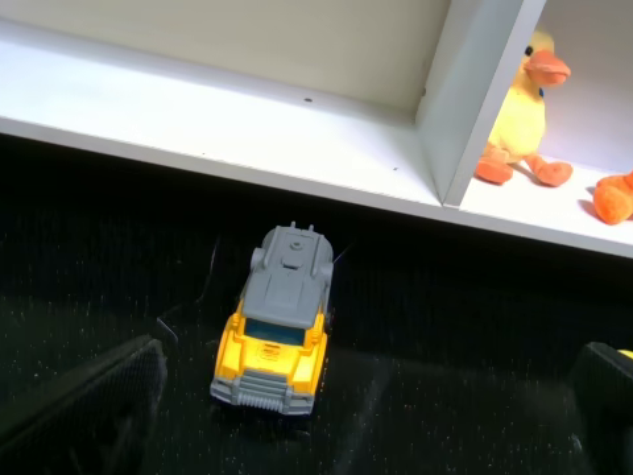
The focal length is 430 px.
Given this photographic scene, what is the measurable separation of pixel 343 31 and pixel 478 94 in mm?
200

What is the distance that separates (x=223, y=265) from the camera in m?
0.35

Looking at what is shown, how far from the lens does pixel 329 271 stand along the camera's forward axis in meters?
0.27

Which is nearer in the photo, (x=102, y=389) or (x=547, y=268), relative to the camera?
(x=102, y=389)

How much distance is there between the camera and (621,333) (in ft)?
1.20

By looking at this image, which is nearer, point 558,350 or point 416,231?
point 558,350

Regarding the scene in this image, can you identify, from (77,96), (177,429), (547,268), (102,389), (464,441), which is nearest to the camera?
(102,389)

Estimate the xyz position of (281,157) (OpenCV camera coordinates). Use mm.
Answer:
(-25, -58, 311)

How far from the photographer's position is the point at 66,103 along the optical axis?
12.33 inches

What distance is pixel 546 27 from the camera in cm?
35.2

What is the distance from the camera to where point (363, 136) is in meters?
0.38

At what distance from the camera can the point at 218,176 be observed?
29.5 cm

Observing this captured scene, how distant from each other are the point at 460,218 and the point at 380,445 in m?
0.16

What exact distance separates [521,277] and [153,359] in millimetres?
392

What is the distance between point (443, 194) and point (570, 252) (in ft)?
0.50

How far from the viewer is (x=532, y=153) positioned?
36.2 cm

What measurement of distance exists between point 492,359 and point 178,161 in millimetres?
267

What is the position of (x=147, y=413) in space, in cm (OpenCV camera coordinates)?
(-3.6, 3.8, 9.4)

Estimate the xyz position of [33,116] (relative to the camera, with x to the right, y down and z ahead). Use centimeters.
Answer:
(-18.4, -7.9, 28.9)

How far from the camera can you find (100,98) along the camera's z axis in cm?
33.3

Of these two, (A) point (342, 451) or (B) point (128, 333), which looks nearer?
(A) point (342, 451)

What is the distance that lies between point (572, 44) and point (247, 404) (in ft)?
1.28

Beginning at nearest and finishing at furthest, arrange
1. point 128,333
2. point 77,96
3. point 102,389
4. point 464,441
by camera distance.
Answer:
1. point 102,389
2. point 464,441
3. point 128,333
4. point 77,96
